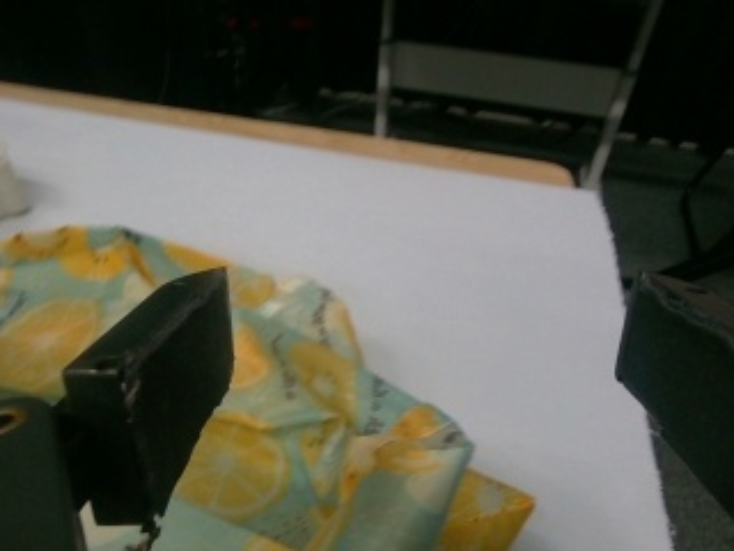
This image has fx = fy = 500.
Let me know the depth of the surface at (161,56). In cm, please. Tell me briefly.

Estimated at 151.8 cm.

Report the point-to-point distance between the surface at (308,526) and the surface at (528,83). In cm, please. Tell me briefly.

~168.2 cm

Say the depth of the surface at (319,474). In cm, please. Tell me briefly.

About 17.8 cm from the camera.

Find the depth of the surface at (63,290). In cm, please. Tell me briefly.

24.5 cm or so.

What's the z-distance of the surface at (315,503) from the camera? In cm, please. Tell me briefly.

That's 17.4 cm.

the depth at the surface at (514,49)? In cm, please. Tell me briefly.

The camera is 163.9 cm from the surface at (514,49).

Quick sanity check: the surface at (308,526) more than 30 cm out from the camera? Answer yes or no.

No

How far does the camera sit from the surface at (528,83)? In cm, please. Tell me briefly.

Looks like 159.9 cm.

